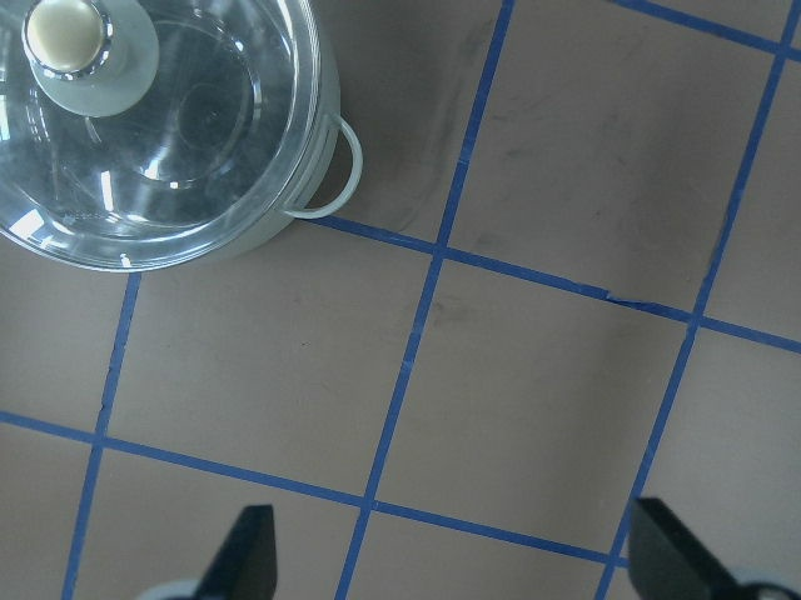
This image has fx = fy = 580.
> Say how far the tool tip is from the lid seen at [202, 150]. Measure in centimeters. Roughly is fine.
33 centimeters
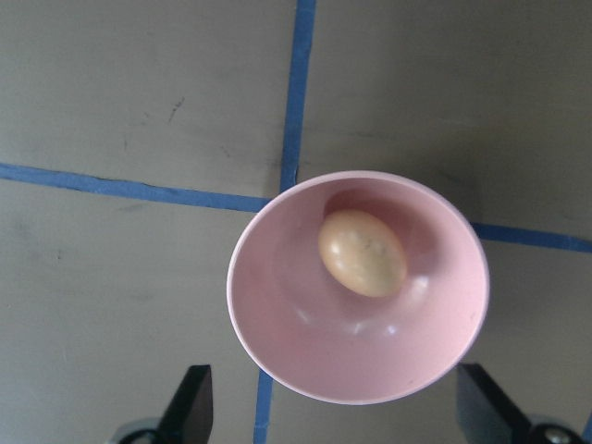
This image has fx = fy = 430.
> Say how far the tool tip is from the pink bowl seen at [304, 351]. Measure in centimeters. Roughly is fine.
10 centimeters
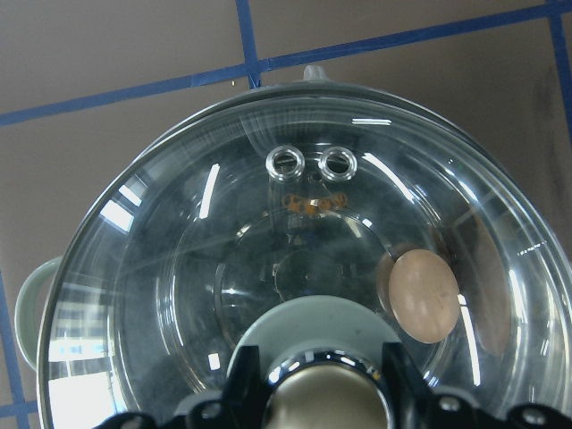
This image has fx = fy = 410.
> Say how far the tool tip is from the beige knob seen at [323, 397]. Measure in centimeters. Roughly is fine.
3 centimeters
